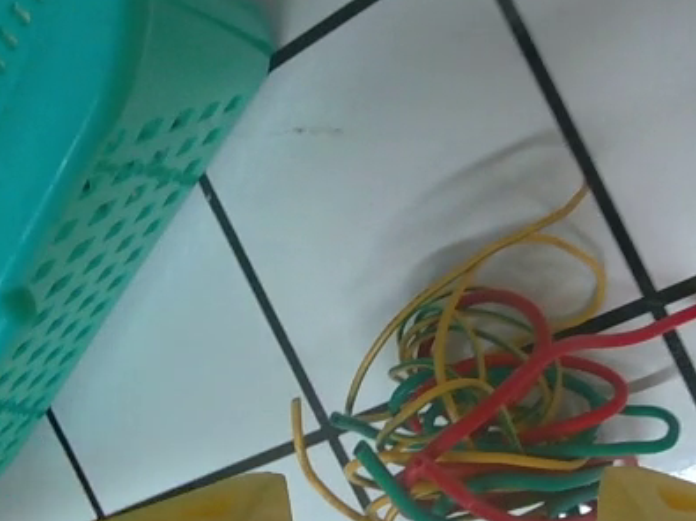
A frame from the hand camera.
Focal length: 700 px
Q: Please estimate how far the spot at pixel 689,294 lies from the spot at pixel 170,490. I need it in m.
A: 0.174 m.
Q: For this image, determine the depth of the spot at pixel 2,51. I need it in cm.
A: 22.6 cm.
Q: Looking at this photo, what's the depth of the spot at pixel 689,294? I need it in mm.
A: 157 mm.
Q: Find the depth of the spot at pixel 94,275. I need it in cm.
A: 17.4 cm.
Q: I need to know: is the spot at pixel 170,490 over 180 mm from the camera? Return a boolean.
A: True
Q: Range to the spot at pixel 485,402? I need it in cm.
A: 13.8 cm.
